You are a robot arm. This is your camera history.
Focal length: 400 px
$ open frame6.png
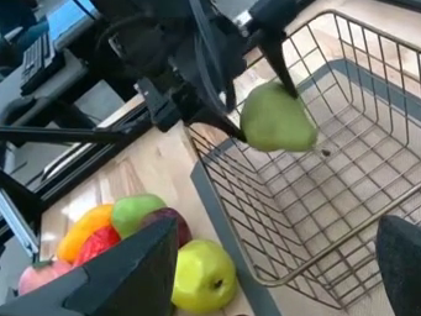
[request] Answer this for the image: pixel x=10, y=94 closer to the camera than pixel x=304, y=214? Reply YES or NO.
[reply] NO
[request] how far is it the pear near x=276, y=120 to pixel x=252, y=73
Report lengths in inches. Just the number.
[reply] 12.4
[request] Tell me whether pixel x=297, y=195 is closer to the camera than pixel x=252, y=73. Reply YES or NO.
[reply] YES
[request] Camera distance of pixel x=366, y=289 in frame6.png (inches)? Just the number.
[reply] 13.7
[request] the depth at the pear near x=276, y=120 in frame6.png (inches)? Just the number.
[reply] 16.7
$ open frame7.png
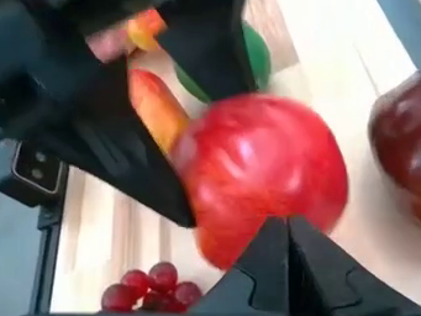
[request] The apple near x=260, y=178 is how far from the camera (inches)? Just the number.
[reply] 6.0
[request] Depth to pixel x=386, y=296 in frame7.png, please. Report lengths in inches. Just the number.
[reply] 2.4
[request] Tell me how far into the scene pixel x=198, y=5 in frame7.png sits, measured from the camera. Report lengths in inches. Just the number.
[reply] 7.7
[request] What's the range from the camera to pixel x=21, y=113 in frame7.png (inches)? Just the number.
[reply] 5.0
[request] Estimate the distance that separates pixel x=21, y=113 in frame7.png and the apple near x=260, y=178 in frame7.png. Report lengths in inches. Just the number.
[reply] 3.3
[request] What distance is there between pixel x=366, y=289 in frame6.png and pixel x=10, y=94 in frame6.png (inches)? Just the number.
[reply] 49.3
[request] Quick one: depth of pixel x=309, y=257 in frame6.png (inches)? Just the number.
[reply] 15.9
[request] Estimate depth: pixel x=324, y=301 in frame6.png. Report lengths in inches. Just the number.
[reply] 14.3
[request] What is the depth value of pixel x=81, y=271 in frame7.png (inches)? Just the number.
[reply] 12.1
